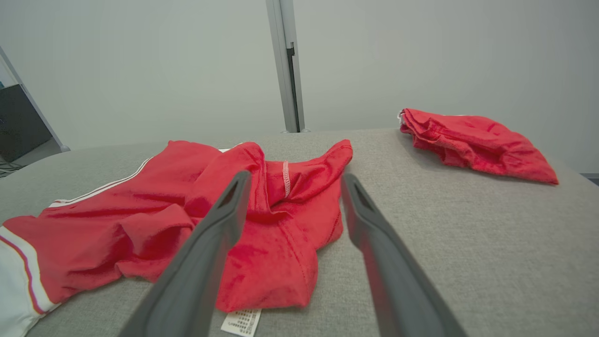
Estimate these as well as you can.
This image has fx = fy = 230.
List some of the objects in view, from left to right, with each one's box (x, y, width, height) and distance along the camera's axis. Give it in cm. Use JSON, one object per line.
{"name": "red jacket", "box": [0, 140, 352, 175], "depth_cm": 18.5}
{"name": "folded red cloth", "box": [400, 109, 159, 76], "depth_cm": 26.5}

